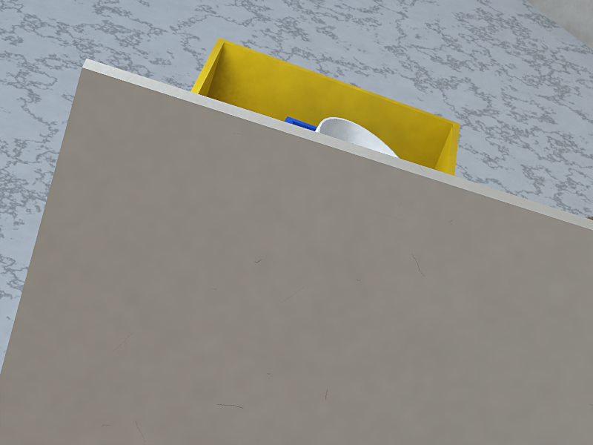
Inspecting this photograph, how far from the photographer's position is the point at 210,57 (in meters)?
2.232

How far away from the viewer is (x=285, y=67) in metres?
2.297

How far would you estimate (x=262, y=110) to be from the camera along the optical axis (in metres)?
2.338

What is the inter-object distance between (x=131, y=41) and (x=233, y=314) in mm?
3259

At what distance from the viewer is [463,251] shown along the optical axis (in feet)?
4.525

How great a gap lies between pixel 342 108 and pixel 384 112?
0.066 metres

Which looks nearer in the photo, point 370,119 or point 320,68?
point 370,119

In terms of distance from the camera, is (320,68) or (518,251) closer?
(518,251)

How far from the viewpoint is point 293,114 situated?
2.333 meters

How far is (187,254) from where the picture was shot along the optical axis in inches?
55.18

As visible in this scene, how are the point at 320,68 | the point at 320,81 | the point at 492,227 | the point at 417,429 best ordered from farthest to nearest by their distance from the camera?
the point at 320,68
the point at 320,81
the point at 417,429
the point at 492,227

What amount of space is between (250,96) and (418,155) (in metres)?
0.281

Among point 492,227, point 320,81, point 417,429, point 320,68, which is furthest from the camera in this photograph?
point 320,68

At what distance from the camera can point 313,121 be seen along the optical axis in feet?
7.658

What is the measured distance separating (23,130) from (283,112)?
1.749 meters

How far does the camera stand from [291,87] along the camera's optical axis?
7.586ft

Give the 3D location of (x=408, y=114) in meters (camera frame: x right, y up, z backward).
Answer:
(0.174, 0.168, -2.306)

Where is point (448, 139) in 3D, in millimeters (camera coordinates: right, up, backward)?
(236, 129, -2291)

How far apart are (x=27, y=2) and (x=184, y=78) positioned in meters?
0.563

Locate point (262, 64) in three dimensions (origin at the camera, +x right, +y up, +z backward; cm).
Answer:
(-5.2, 24.5, -230.1)

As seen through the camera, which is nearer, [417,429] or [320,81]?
[417,429]

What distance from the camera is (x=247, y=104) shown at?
233.6 cm

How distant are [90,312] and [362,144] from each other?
0.813 m
